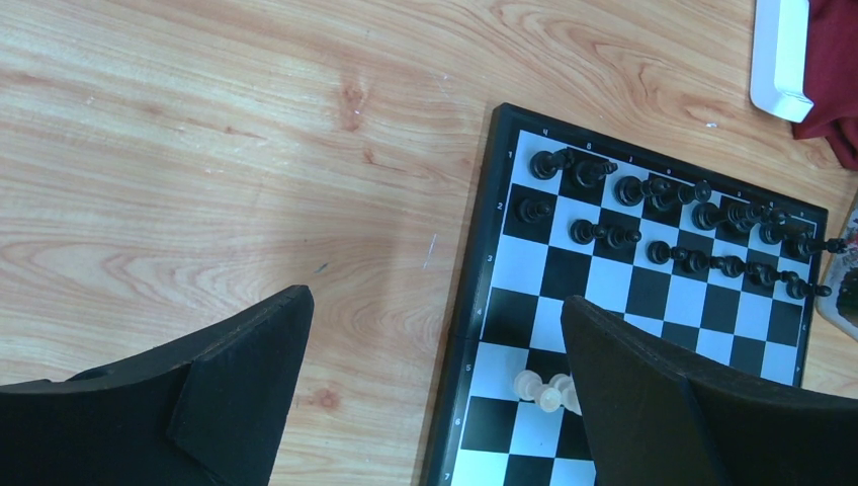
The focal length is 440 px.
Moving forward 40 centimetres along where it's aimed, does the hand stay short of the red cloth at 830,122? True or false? False.
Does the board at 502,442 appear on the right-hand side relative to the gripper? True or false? True.
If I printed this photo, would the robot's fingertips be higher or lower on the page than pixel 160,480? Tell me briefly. In the photo, the robot's fingertips appear higher than pixel 160,480.
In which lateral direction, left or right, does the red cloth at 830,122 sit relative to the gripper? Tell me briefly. With the gripper as reference, the red cloth at 830,122 sits to the right.
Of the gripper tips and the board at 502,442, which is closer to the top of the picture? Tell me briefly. The gripper tips are nearer the top of the picture than the board at 502,442.
